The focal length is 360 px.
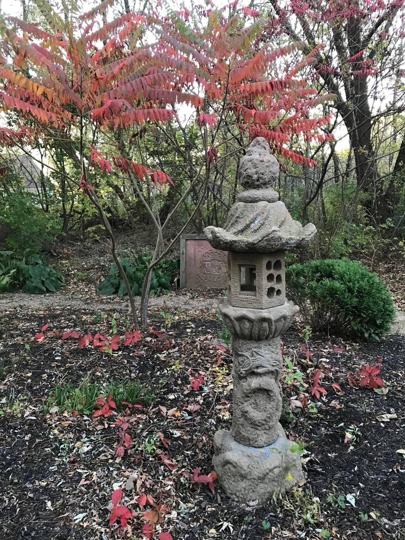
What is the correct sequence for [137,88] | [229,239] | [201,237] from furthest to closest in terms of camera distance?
[201,237] → [137,88] → [229,239]

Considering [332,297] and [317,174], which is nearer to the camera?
[332,297]

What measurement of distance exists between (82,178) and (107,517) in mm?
2879

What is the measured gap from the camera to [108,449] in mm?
2795

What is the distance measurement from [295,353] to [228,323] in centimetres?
200

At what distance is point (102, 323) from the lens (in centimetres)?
543

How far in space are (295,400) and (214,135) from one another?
292 centimetres

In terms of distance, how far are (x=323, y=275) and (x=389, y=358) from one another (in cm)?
132

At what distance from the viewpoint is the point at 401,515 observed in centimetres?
220

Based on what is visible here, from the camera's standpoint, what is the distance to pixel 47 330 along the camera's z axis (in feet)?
16.8

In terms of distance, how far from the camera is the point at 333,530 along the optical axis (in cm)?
212

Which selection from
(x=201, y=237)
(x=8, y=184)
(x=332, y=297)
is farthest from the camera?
(x=8, y=184)

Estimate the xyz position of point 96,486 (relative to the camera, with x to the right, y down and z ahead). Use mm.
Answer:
(-724, 1478, 2451)

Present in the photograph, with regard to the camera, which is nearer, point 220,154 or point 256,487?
point 256,487

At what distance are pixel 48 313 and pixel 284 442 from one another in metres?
4.76

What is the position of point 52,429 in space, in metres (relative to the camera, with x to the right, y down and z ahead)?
(-1.25, 1.33, 3.00)

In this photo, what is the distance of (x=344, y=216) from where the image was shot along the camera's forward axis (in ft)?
29.5

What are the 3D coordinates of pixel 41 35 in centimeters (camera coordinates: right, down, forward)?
(-145, -211, 323)

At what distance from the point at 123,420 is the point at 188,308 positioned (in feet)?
11.5

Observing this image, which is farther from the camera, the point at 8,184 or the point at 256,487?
the point at 8,184

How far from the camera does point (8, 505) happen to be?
230cm

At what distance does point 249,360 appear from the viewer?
2.32 meters

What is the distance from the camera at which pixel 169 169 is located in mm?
8547
